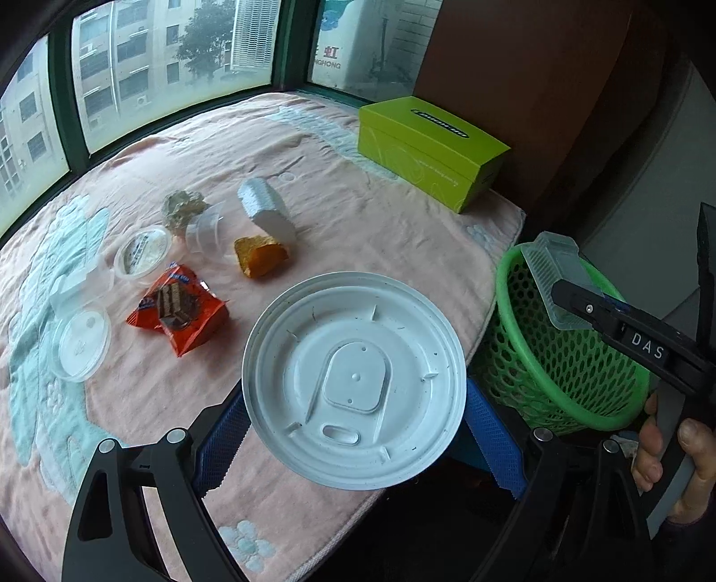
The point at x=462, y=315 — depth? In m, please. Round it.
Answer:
Around 0.26 metres.
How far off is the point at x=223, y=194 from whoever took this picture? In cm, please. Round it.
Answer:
Around 31 centimetres.
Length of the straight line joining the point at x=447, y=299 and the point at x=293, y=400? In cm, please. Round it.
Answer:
Around 20 centimetres.
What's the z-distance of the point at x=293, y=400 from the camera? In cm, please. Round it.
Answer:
Around 11 centimetres.
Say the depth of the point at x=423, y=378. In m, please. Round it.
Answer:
Around 0.11 metres.
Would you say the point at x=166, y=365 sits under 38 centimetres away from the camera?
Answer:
Yep.
